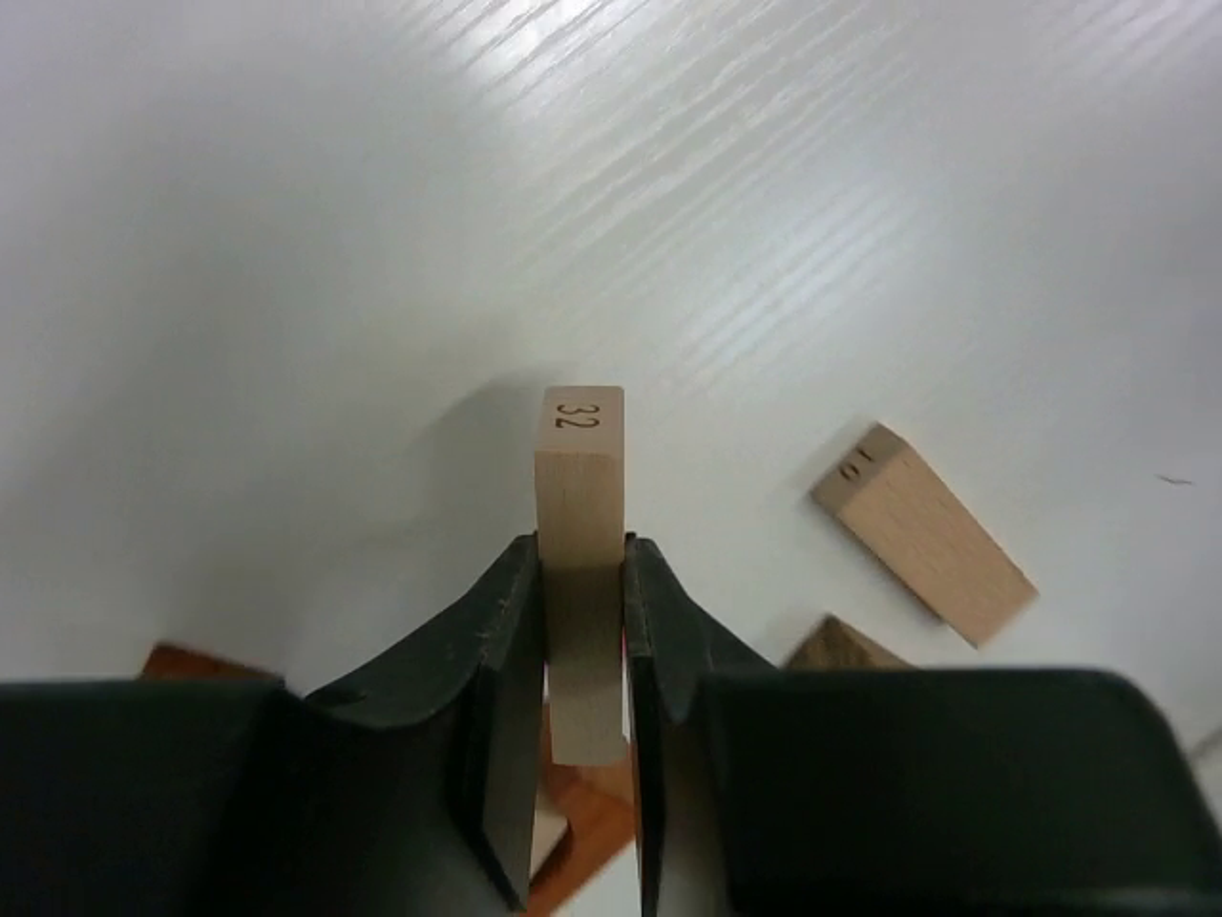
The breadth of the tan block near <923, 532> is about 2.5 centimeters.
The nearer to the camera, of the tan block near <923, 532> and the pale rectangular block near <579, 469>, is the pale rectangular block.
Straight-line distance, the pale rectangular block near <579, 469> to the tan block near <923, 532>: 11.2 centimeters.
